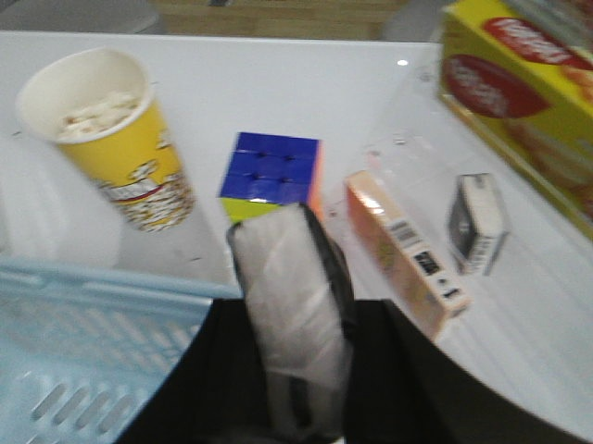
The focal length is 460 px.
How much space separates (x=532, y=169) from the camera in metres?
0.337

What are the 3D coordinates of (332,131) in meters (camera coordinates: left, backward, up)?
(-0.050, -0.595, 0.104)

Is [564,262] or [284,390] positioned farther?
[564,262]

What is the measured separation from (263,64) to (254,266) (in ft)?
2.023

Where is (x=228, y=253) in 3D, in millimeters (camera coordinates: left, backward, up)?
(72, -506, -47)

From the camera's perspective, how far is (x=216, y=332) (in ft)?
0.347

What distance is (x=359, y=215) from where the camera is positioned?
1.481 feet

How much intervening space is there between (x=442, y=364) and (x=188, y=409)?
0.159 ft

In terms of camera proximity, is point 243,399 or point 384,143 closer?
point 243,399

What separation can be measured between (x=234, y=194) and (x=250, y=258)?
329mm

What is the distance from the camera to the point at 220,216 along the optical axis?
53.4 cm

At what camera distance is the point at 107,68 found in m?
0.439

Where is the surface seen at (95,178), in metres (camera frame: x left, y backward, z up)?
(0.184, -0.427, 0.030)

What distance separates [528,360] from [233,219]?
12.11 inches

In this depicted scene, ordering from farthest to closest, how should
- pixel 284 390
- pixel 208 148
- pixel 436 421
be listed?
1. pixel 208 148
2. pixel 284 390
3. pixel 436 421

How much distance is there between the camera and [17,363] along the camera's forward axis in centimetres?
43.2

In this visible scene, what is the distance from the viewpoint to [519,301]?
0.452 metres

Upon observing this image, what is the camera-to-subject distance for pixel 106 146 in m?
0.385

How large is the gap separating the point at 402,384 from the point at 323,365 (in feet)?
0.054

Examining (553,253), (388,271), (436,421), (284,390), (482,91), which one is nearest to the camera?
(436,421)

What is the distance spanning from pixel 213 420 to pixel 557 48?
0.322 m

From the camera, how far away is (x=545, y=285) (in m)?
0.459

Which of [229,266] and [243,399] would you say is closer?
[243,399]
